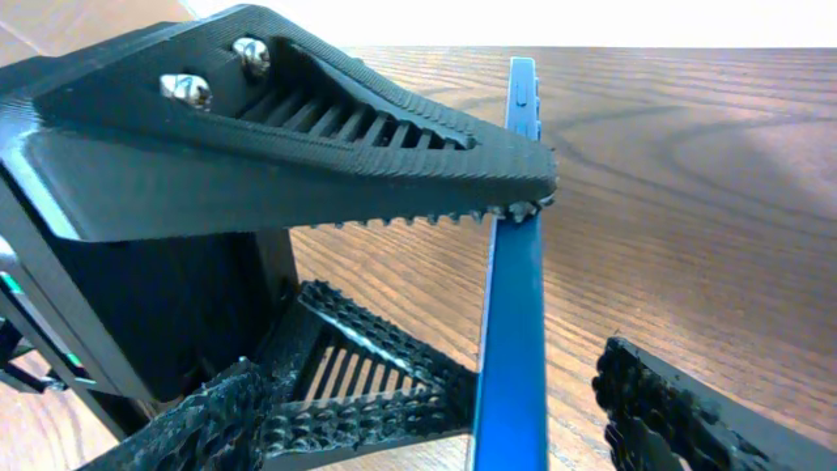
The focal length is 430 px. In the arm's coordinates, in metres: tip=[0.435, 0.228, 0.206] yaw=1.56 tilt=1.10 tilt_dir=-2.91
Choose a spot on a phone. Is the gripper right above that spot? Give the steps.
Phone: at (515, 326)
Going straight down, the gripper lands at: (461, 417)
Offset right in the picture ≈ 0.029 m
Offset up in the picture ≈ 0.000 m
Picture right, in the arm's axes = (cos(yaw), sin(yaw)) = (cos(1.56), sin(1.56)) = (0.011, 1.000)
Picture up, in the arm's axes = (-sin(yaw), cos(yaw)) = (-1.000, 0.011)
Move = offset right × picture right + offset up × picture up = 0.029 × (0.011, 1.000) + 0.000 × (-1.000, 0.011) = (0.000, 0.029) m
Goal = tip + move = (0.435, 0.228) + (0.000, 0.029) = (0.435, 0.257) m
Distance to move = √(0.000² + 0.029²) = 0.029 m
Lined up (within 0.02 m)? 0.029 ≥ 0.02, so no
